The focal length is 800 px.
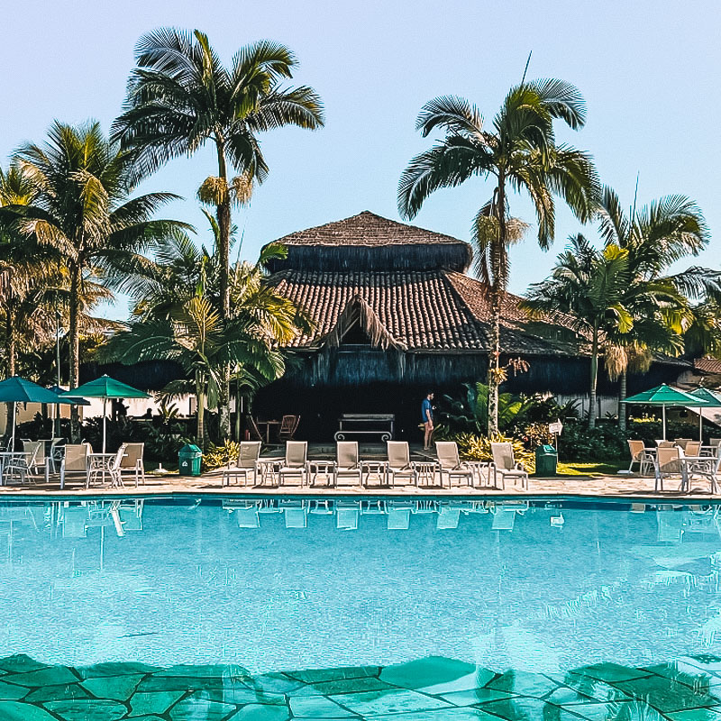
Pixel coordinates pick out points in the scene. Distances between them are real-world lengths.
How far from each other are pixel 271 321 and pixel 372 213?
1579 centimetres

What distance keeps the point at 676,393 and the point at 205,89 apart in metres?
12.6

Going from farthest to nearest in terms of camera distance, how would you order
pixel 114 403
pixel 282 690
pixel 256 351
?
pixel 114 403 → pixel 256 351 → pixel 282 690

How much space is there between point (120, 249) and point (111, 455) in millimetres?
6401

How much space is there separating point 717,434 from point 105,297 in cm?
2249

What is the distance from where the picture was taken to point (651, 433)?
2255 cm

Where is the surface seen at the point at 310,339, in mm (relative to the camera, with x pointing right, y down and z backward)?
(-1467, -621, -23531)

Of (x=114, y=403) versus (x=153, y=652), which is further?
(x=114, y=403)

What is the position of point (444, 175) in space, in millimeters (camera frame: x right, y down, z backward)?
(1988, -4369, -18922)

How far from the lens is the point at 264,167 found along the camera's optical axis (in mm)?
20531

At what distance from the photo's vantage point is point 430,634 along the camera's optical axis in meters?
7.45

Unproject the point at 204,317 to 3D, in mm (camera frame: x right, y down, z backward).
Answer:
(-3470, -950, -17797)

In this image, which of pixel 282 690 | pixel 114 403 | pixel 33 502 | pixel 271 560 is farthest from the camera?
pixel 114 403

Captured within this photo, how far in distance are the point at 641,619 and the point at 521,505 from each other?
655 cm

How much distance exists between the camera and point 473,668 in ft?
21.4

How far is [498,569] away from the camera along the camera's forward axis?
33.0ft

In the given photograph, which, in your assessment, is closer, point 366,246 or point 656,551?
point 656,551

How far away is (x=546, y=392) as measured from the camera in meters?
23.5

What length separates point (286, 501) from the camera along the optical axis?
47.7 ft

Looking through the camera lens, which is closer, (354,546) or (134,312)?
(354,546)

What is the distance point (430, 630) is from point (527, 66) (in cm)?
1532

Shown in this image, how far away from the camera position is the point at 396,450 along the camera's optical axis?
16.2 meters

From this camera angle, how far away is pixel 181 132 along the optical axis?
1947 centimetres
